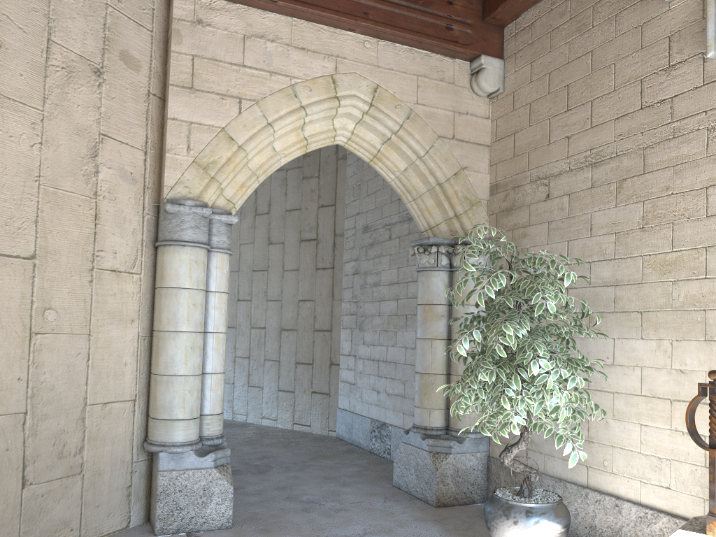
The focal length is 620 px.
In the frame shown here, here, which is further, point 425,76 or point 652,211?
point 425,76

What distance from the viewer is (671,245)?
9.50ft

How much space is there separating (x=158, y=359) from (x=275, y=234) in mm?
3995

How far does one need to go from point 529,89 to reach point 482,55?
1.40 ft

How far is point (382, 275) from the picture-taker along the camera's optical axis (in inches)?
222

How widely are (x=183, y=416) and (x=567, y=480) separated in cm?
212

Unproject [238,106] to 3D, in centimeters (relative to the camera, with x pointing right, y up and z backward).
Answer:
(-68, 108, -352)

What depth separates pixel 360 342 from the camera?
6004 mm

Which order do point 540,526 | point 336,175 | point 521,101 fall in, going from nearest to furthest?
point 540,526
point 521,101
point 336,175

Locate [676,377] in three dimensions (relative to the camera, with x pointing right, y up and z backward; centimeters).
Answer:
(146, -37, -284)

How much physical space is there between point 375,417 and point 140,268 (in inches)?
114

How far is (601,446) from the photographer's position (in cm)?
321

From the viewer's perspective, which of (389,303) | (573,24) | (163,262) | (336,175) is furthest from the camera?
(336,175)

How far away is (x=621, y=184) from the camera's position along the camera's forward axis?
319cm

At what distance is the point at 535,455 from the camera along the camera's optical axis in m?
3.67

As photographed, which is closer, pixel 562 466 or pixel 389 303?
pixel 562 466

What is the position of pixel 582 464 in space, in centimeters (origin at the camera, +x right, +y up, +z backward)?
(120, -90, -333)

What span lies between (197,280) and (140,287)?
1.04 feet

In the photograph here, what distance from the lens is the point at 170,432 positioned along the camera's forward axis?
3249 mm

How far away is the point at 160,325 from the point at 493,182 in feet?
7.71

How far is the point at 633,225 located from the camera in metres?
3.10

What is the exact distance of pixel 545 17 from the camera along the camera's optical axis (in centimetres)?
379

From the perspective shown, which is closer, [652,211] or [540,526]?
[540,526]
